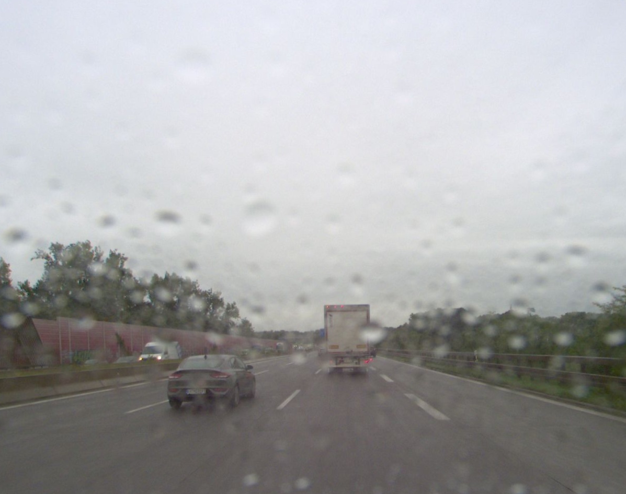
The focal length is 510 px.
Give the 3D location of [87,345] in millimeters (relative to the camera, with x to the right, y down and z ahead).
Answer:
(-27599, 12265, 62667)

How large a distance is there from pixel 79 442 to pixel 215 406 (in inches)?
136

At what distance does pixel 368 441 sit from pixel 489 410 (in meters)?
4.71

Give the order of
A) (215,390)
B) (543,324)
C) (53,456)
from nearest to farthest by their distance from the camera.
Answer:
(53,456) → (215,390) → (543,324)

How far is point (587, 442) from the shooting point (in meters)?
7.24

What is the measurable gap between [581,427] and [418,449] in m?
3.65

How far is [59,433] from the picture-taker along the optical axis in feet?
31.1

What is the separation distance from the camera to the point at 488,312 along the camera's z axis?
119ft

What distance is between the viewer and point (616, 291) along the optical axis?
21318 millimetres

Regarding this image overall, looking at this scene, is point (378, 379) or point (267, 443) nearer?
point (267, 443)

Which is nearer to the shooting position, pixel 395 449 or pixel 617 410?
pixel 395 449

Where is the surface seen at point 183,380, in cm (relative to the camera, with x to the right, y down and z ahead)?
(-291, 301, 1130)

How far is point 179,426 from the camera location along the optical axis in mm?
10873

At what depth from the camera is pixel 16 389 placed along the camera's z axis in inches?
630

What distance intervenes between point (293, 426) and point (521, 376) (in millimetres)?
12549

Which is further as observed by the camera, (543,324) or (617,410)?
(543,324)

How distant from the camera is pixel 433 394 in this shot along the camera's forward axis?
51.0 feet

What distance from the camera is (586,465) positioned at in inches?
230

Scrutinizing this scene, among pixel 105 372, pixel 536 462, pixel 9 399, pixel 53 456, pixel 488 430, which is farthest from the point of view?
pixel 105 372

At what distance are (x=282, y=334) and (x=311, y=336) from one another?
162 cm

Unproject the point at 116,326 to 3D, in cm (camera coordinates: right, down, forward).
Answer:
(-2698, 1110, 7077)

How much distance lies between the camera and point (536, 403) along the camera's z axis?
12514 mm

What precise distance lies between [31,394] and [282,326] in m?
13.5
